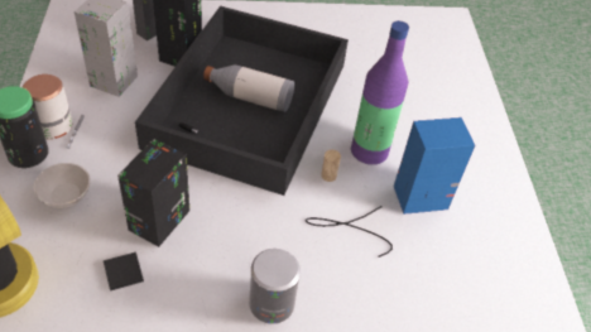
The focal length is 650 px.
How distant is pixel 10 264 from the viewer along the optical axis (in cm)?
97.9

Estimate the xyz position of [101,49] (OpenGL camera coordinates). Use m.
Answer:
(-0.379, 0.227, -1.250)

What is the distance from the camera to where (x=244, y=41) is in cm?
148.1

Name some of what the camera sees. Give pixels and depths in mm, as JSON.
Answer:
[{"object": "box", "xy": [176, 17], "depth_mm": 1304}, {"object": "bowl", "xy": [62, 184], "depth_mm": 1168}, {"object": "can", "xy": [49, 104], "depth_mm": 1174}]

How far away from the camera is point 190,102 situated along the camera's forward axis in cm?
133.5

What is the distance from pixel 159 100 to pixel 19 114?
26.2cm

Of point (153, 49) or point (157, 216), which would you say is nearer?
point (157, 216)

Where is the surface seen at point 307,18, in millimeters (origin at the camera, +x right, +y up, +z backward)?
(28, 356, -1562)

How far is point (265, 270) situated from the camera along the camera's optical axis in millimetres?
962

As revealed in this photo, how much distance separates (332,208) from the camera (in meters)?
1.188

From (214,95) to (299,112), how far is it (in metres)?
0.185

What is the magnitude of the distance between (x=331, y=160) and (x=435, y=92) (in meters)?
0.363

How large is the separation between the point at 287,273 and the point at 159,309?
22.5cm

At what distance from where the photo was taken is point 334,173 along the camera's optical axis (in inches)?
47.75

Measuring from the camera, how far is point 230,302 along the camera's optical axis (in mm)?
1046

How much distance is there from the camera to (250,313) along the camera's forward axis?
1.036 m
